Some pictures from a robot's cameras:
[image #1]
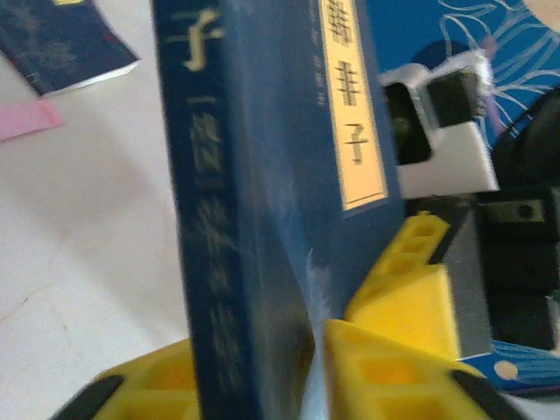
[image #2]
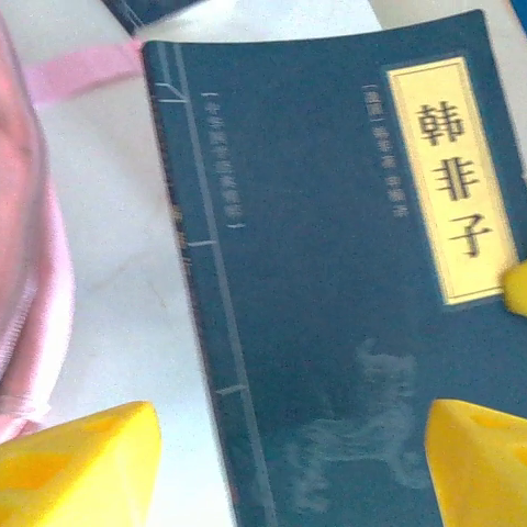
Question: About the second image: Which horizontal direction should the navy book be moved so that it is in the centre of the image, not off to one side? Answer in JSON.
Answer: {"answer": "left"}

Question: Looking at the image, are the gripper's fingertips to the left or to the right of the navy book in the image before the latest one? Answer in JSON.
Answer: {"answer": "right"}

